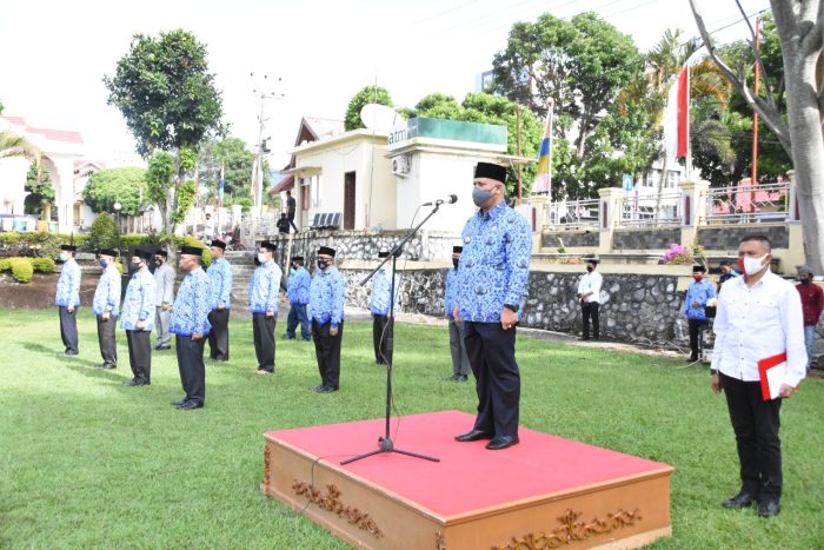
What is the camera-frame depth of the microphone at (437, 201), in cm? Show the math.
Opposite edges: (421, 205), (458, 197)
Real span across the line of sight ≈ 24.2 cm
Apparent span = √((458 − 421)² + (205 − 197)²) = 38 px
Focal length ≈ 760 px
Depth = focal length × real span / apparent span = 760 × 24.2 / 38 = 484.0 cm
